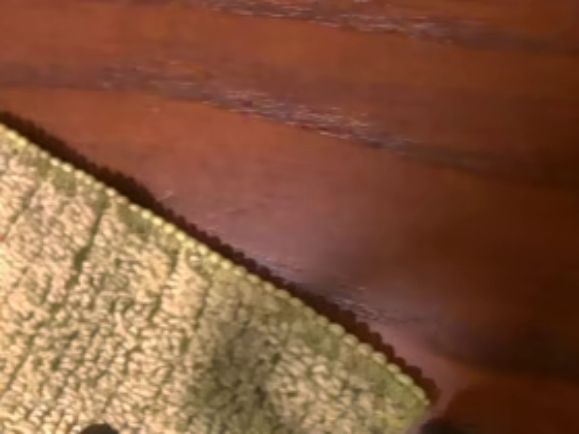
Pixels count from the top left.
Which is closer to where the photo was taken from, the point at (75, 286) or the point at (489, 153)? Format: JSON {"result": "point at (489, 153)"}
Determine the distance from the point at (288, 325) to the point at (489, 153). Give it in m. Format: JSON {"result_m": 0.039}
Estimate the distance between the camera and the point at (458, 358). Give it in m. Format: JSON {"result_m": 0.095}
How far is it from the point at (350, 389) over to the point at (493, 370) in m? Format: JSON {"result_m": 0.021}
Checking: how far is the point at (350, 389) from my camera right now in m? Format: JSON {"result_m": 0.100}
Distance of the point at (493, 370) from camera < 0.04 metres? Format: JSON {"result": false}
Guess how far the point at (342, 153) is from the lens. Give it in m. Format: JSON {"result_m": 0.099}
